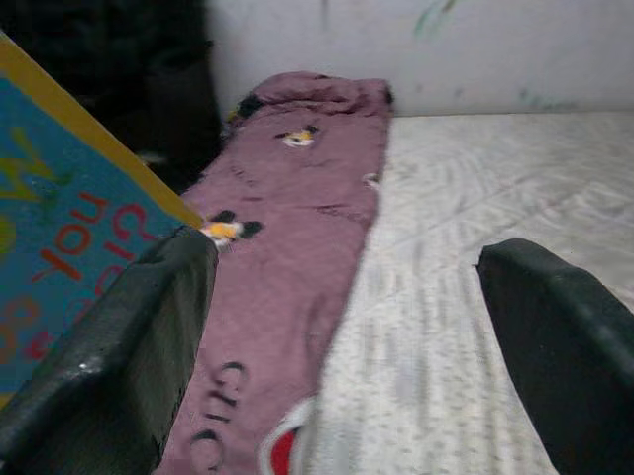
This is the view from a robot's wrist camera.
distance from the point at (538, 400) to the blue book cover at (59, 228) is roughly 0.236 m
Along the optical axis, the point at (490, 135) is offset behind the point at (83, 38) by 0.177 m.
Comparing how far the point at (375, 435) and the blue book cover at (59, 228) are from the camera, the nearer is the blue book cover at (59, 228).
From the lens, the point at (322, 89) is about 1.247 m away.
